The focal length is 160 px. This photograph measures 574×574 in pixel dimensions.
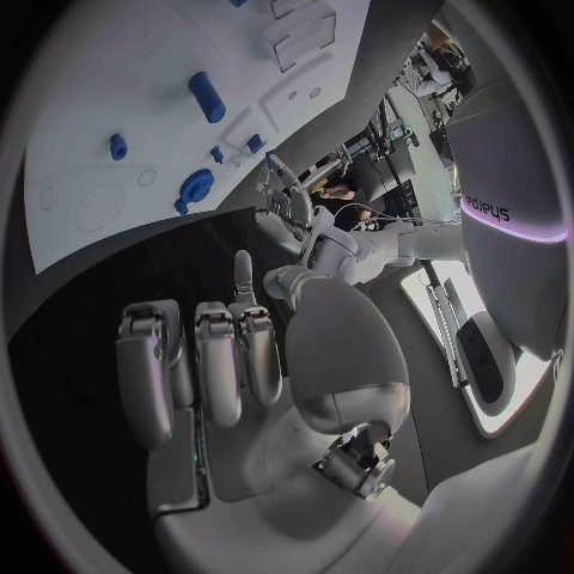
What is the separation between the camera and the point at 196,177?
20.2 cm

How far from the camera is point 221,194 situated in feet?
1.112

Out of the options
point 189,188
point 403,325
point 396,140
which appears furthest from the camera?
point 403,325

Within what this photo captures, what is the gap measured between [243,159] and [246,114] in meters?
0.114

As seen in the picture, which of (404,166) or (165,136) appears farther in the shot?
(404,166)

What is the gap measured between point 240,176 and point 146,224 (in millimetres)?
217

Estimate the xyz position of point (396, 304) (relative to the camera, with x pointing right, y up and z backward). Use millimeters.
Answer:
(1748, -224, -2107)

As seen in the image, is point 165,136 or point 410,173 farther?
point 410,173

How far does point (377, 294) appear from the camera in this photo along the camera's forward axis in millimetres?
2395

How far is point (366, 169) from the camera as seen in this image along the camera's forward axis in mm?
1318

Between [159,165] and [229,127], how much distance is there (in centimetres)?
9.9

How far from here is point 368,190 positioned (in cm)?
132.8

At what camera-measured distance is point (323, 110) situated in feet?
0.842

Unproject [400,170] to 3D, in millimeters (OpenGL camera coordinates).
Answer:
(1146, 911, -1168)

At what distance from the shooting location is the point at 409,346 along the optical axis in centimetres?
166.1

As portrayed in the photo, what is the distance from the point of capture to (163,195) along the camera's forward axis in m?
0.181

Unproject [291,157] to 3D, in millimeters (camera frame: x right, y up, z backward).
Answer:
(25, 318, -433)

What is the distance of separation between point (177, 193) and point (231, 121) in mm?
122

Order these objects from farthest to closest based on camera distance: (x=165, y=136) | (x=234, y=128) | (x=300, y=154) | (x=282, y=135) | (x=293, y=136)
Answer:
(x=300, y=154) → (x=293, y=136) → (x=282, y=135) → (x=234, y=128) → (x=165, y=136)

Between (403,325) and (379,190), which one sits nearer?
(379,190)

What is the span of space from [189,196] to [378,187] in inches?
64.13

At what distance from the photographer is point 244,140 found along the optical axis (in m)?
0.206

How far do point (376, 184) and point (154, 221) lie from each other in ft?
5.558
